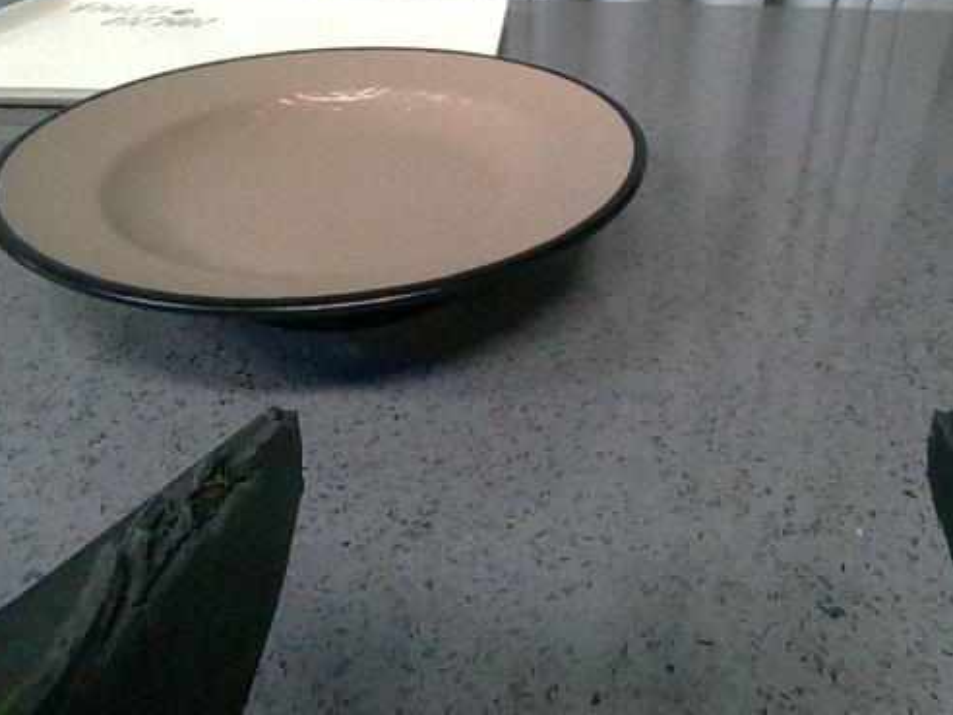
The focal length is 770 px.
Forward gap along the approach axis between gripper tips and the plate near [308, 183]?
A: 0.127 m
B: 0.214 m
-> B
Would you say the plate near [308, 183] is left or right of the gripper?
A: right
B: left
-> B
